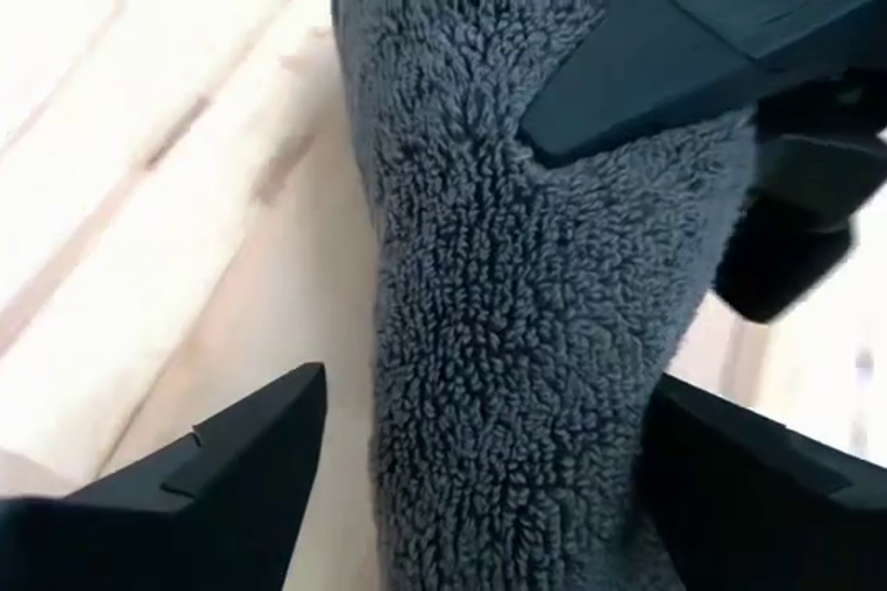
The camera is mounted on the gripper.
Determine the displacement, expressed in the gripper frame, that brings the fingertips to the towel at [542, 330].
0.6cm to the right, 2.4cm up, 2.4cm back.
